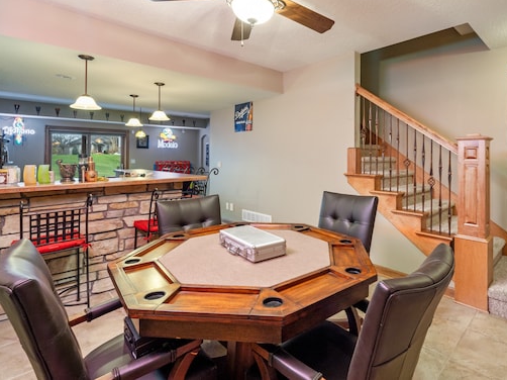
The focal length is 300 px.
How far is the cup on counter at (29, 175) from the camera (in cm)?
269.3
